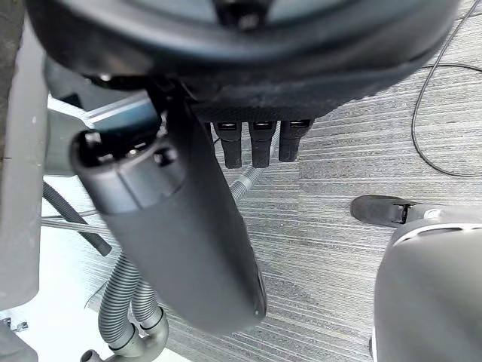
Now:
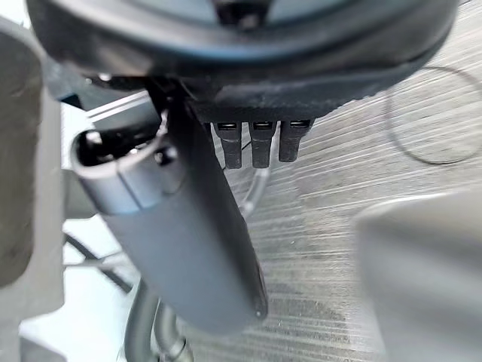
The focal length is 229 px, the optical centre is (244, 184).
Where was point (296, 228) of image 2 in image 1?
[288, 212]
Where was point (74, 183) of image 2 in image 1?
[51, 132]
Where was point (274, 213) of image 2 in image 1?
[268, 192]
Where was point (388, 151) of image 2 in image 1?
[403, 151]
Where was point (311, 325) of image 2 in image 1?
[284, 304]
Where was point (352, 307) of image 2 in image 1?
[328, 295]
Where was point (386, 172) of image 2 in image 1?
[395, 172]
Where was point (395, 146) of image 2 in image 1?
[411, 147]
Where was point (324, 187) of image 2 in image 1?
[327, 175]
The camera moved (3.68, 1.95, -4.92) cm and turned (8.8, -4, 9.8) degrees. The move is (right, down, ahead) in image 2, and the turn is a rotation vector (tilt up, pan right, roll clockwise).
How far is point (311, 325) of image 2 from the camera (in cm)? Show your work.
Same point in image 1: (284, 304)
Lens distortion: small
With the camera's turn undone = (284, 304) rotated by (-8.8, 4, -9.8) degrees = (331, 344)
Parallax in x = 331 - 311 = 20 px
Pixels from centre = 331 - 244 = 87 px
Depth = (focal length * move right - pixels from centre * move ahead) / parallax = (229 * 3.68 - 87 * (-4.92)) / 20 = (842.72 - (-428.04)) / 20 = 1270.76 / 20 = 63.5 cm
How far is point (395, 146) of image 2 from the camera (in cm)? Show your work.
Same point in image 1: (411, 147)
Lens distortion: small
With the camera's turn undone = (411, 147) rotated by (-8.8, 4, -9.8) degrees = (426, 151)
Parallax in x = 426 - 395 = 31 px
Pixels from centre = 426 - 244 = 182 px
Depth = (focal length * move right - pixels from centre * move ahead) / parallax = (229 * 3.68 - 182 * (-4.92)) / 31 = (842.72 - (-895.44)) / 31 = 1738.16 / 31 = 56.1 cm
